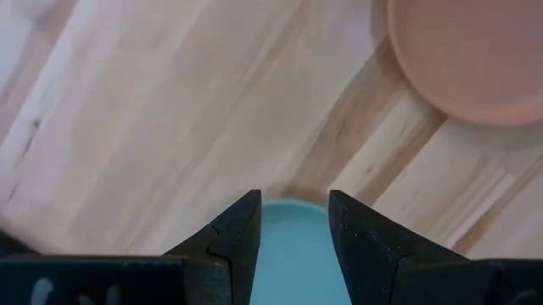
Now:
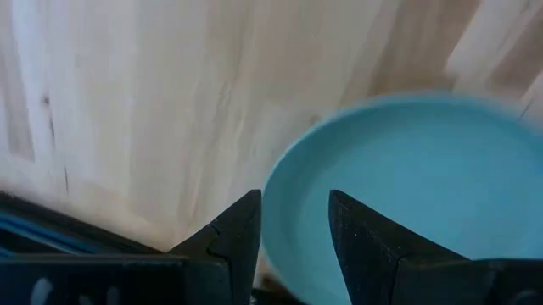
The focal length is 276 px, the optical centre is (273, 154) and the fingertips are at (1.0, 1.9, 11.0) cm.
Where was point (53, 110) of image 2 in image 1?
[38, 133]
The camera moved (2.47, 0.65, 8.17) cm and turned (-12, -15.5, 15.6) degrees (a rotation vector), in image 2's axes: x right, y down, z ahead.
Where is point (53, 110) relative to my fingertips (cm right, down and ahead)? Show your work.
Same point in image 1: (38, 133)
Lens distortion: small
Without the rotation = (38, 133) rotated by (12, 15.5, -15.6) degrees = (137, 128)
Shift in x = 137 - 53 = 84 px
Pixels from centre = 137 - 273 = -136 px
Depth = (focal length * move right - pixels from centre * move ahead) / shift = (276 * 2.47 - (-136) * 8.17) / 84 = (681.72 - (-1111.12)) / 84 = 1792.84 / 84 = 21.3 cm
Right of the camera ~ -17.2 cm
Down from the camera ~ -3.5 cm
Offset = (right, down, depth) - fingertips = (-17.2, -3.5, 21.3) - (1.0, 1.9, 11.0) = (-18.2, -5.4, 10.3) cm
Between the fingers? no
